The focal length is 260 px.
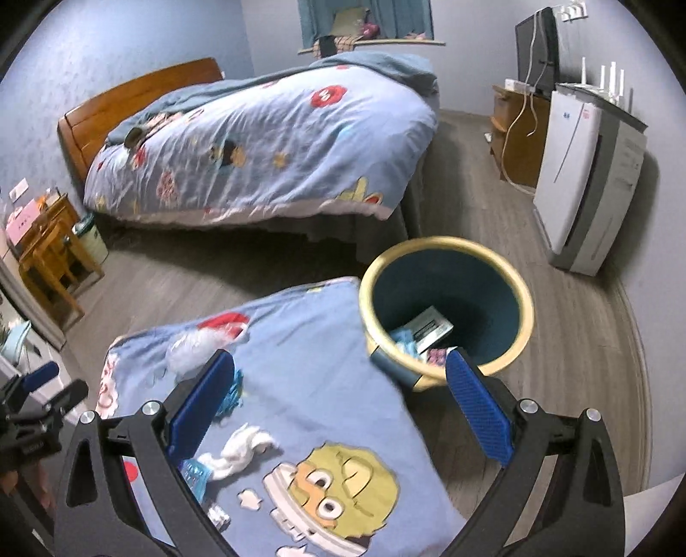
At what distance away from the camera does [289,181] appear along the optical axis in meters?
0.51

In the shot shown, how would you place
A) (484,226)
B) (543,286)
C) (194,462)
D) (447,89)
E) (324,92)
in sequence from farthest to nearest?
(447,89) > (484,226) > (543,286) > (324,92) > (194,462)

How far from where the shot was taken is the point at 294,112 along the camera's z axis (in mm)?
469

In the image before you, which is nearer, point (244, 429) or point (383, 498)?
point (383, 498)

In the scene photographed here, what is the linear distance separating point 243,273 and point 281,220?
271 mm

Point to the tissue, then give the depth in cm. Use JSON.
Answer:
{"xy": [240, 449], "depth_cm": 23.2}

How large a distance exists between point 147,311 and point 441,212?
1.17 metres

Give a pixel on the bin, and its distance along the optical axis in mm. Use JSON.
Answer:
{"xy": [446, 244], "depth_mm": 426}

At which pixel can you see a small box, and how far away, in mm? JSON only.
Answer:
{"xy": [431, 327], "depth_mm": 491}

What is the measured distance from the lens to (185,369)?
305 millimetres

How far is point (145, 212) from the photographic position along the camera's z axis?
0.86 meters

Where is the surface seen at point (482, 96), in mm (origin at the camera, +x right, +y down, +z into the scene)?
(1497, -1924, 1943)

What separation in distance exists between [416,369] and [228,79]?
130.19 inches

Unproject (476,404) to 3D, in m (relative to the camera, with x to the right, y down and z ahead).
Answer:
(0.050, 0.045, 0.078)

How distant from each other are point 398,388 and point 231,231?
939 mm

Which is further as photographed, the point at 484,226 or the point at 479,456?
the point at 484,226

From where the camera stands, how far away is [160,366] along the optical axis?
0.34 metres

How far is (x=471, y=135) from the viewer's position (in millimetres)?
1722

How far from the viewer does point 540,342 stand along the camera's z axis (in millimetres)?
521

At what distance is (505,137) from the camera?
0.97 m
